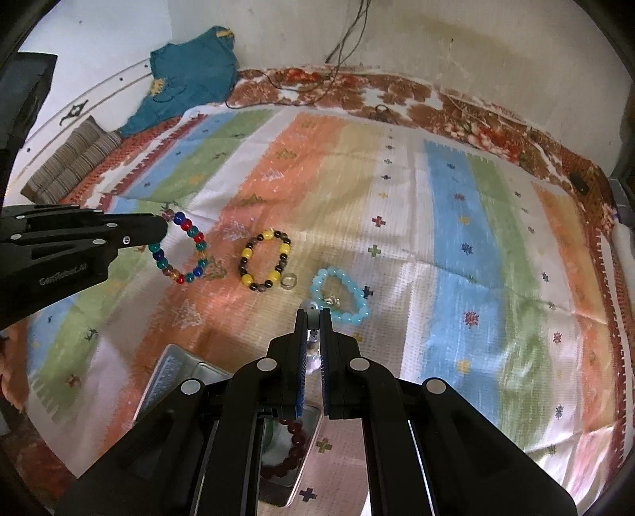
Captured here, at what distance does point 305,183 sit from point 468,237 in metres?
0.276

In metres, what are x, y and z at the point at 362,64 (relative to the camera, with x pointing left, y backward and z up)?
(-0.165, -0.665, 0.705)

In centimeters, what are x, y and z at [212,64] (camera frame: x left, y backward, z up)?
(40.8, -65.7, 76.4)

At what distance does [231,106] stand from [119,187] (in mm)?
416

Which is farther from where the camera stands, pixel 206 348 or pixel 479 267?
pixel 479 267

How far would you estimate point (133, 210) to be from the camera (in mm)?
351

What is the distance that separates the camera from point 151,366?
21.0 centimetres

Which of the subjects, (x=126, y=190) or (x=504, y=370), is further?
(x=126, y=190)

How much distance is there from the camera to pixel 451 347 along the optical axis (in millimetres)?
235

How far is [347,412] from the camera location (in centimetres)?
6.6

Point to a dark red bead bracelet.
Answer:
[291,444]

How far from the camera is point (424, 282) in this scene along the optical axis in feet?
0.902

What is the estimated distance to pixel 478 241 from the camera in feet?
1.061

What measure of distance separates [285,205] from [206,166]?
0.690ft

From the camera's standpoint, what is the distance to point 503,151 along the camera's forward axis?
0.507m

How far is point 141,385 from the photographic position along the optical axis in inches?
7.66

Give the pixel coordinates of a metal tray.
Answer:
[186, 373]

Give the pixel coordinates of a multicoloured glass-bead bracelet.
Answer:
(182, 250)

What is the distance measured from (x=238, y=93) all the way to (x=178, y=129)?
251 mm

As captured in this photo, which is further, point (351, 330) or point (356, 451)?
point (351, 330)
